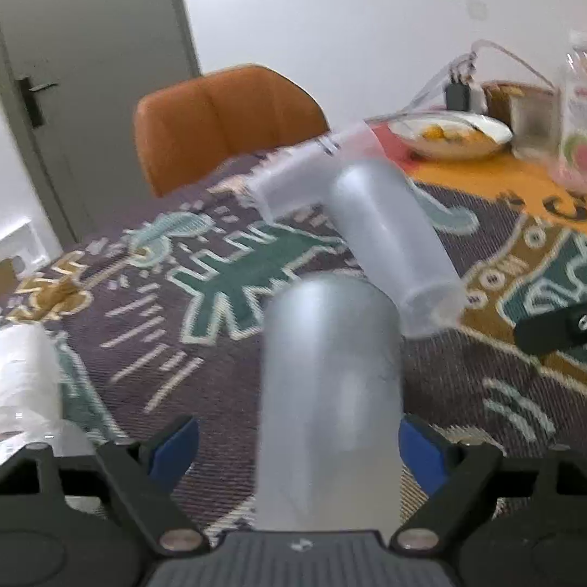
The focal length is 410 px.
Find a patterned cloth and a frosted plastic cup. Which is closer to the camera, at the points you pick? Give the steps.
Patterned cloth: pixel (157, 326), depth ≈ 33.6 cm
Frosted plastic cup: pixel (372, 203), depth ≈ 30.4 cm
Depths: 30.4 < 33.6
Answer: frosted plastic cup
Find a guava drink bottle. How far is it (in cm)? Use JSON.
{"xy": [586, 81], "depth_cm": 34.0}
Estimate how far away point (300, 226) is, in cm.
42.3
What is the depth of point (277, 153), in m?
0.612
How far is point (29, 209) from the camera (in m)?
1.322
